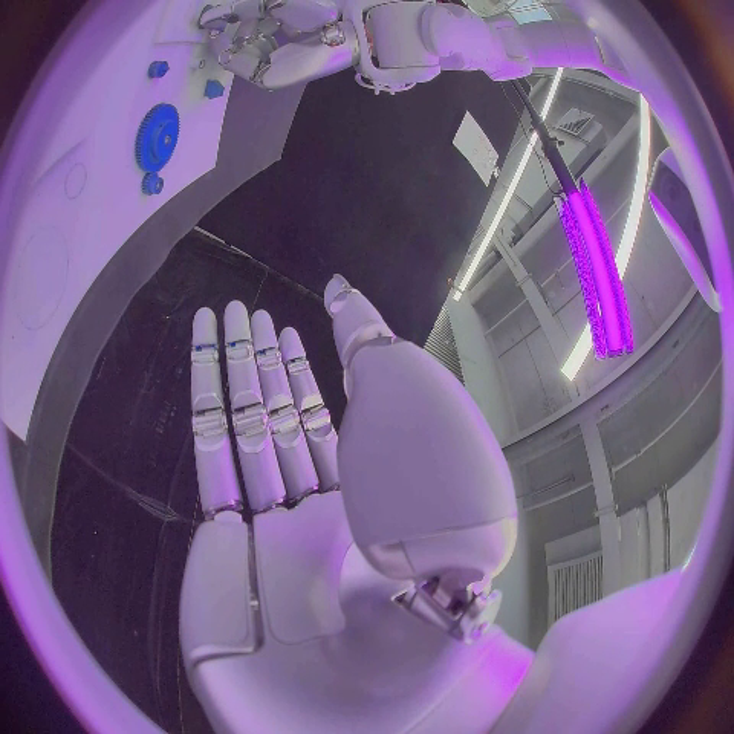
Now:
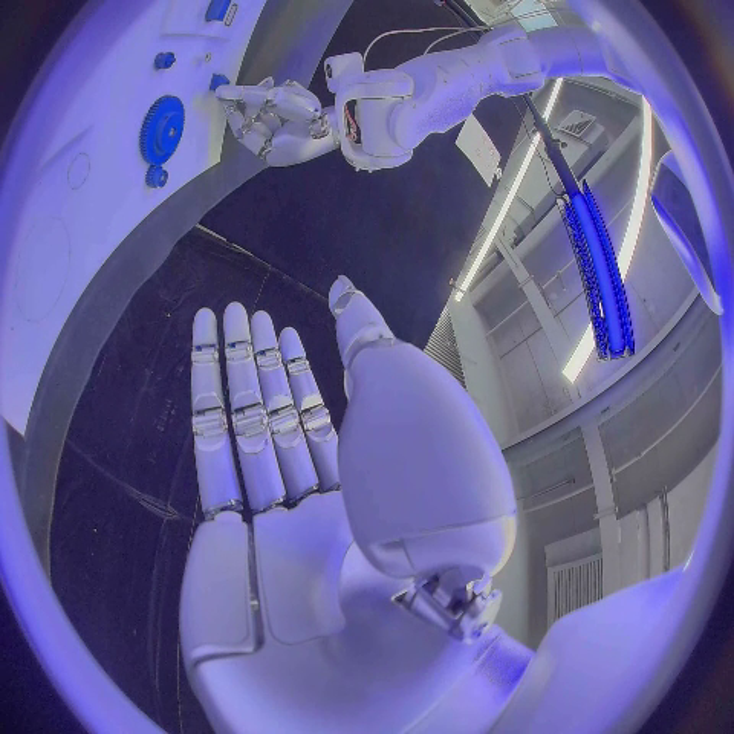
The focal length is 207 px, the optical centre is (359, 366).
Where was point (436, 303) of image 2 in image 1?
[435, 302]
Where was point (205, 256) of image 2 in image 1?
[203, 258]
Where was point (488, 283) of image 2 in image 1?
[487, 282]
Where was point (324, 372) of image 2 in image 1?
[324, 372]
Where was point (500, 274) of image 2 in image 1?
[499, 273]
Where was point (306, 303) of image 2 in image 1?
[305, 304]
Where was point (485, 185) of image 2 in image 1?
[482, 184]
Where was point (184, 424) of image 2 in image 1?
[183, 425]
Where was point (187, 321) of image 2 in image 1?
[186, 322]
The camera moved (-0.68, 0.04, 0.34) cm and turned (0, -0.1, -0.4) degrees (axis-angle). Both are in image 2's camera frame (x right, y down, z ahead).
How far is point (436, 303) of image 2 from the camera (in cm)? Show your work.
In image 1: (435, 302)
Lens distortion: too large to triangulate
Depth ≈ 119.7 cm
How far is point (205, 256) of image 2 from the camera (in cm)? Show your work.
In image 1: (203, 258)
Lens distortion: too large to triangulate
Depth ≈ 70.7 cm
